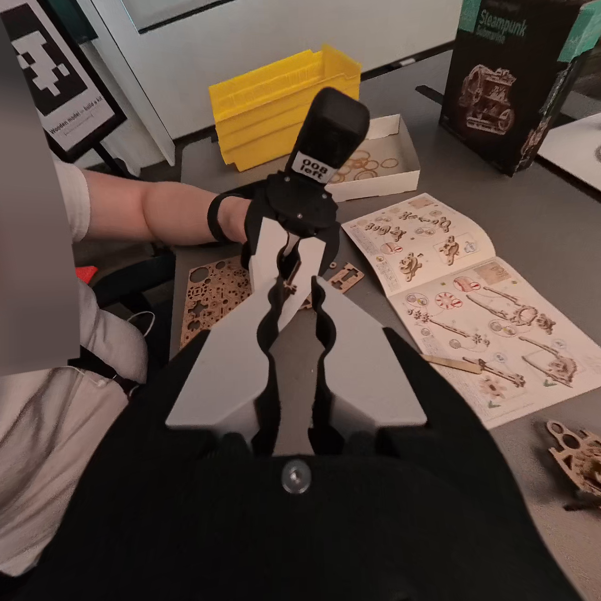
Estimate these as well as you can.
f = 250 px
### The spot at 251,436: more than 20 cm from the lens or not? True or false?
false

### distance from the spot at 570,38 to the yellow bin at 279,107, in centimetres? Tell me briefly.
38.0 cm

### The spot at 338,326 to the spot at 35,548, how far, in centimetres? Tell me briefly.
It comes to 54.1 cm.

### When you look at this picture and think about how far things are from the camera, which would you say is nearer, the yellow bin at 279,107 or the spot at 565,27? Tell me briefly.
That would be the spot at 565,27.

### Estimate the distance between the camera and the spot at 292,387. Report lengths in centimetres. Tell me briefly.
27.1 cm from the camera.

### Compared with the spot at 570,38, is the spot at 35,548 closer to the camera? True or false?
false

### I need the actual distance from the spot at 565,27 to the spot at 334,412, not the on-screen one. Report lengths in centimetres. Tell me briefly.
43.4 cm

